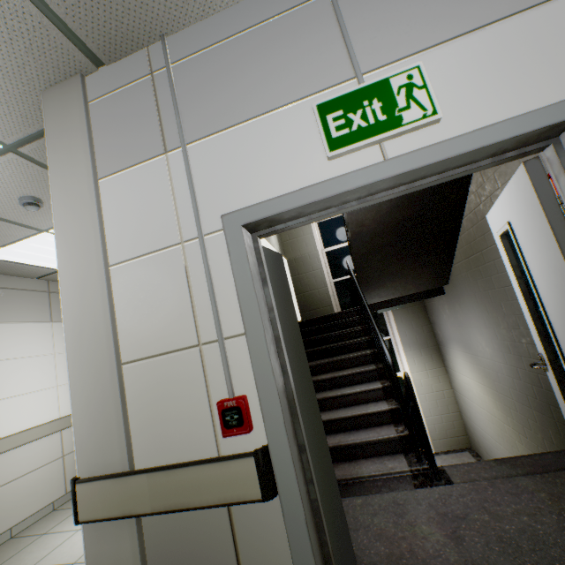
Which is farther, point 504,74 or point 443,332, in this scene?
point 443,332

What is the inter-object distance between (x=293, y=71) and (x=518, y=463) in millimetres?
3501

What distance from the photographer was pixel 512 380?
3.71 m

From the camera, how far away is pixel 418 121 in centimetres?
116

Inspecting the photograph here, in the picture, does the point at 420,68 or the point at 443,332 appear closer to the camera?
the point at 420,68

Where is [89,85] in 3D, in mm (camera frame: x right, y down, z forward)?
(-1128, -1153, 1651)

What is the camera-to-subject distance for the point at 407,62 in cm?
124

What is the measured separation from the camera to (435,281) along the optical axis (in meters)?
4.90

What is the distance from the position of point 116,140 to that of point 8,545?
15.3 feet

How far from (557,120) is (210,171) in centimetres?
143

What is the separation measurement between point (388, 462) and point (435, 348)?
185 inches

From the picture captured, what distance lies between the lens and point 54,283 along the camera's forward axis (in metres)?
4.70

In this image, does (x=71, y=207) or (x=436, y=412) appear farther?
(x=436, y=412)

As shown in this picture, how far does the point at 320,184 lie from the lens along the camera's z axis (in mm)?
1241

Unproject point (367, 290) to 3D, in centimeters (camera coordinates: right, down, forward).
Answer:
(149, 13, 493)

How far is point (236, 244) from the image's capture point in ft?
4.25

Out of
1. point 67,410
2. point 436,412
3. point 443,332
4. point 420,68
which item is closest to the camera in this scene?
point 420,68

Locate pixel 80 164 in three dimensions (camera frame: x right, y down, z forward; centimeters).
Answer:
(-111, -65, 155)

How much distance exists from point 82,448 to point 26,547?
3275 mm

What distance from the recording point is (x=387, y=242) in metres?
4.07

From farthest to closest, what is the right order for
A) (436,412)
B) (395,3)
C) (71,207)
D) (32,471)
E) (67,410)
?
(436,412) → (67,410) → (32,471) → (71,207) → (395,3)

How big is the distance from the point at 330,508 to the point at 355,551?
3.04 feet

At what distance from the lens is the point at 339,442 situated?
2.96 meters
